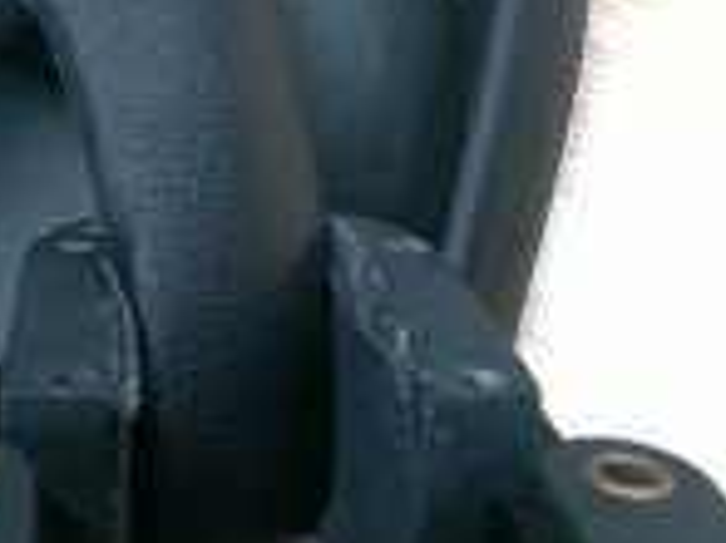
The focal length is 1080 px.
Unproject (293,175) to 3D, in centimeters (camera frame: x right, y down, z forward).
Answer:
(-0.6, -0.8, 9.2)

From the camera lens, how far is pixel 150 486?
84mm

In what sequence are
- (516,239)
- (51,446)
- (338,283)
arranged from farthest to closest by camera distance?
(516,239), (338,283), (51,446)

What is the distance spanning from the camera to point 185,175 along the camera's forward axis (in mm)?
87

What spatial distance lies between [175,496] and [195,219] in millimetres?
22

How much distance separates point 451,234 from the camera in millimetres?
122

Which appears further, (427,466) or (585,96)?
(585,96)

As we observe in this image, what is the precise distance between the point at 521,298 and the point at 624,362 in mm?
15

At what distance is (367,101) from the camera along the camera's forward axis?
14.4 centimetres

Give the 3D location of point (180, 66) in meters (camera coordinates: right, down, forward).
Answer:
(-0.015, -0.017, 0.088)

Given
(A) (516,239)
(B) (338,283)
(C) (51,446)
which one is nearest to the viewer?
(C) (51,446)

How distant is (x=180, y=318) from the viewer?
0.281 ft

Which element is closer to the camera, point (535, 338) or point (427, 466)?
point (427, 466)

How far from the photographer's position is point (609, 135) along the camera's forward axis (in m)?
0.145

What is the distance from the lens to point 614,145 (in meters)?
0.145

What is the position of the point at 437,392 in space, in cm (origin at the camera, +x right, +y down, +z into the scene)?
(0.5, 0.8, 7.6)

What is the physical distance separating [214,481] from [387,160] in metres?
0.063

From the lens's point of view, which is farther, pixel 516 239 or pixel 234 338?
pixel 516 239

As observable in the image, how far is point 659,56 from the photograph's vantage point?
0.149 metres

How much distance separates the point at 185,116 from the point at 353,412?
0.028 m

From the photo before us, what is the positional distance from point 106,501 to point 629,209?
8.9 centimetres

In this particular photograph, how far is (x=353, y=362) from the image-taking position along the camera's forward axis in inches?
3.48

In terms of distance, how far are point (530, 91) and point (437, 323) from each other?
2.09 inches
